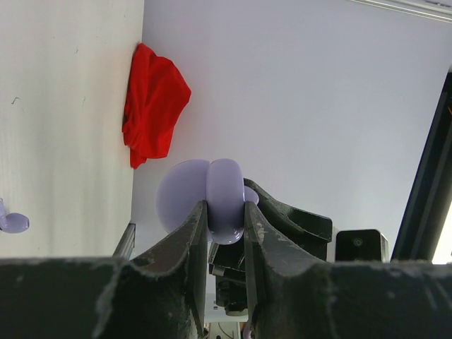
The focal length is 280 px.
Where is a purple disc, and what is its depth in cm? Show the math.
Position in the image: (224, 179)
Opposite edges: (225, 159), (225, 244)
Apparent span = 244 − 159 = 85 px
Physical span ≈ 4.5 cm
Depth = focal length × physical span ÷ apparent span = 280 × 4.5 ÷ 85 = 14.8 cm
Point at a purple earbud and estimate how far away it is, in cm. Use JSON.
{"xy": [13, 222], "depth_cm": 19.5}
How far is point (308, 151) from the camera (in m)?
0.854
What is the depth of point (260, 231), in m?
0.099
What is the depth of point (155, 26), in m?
0.700
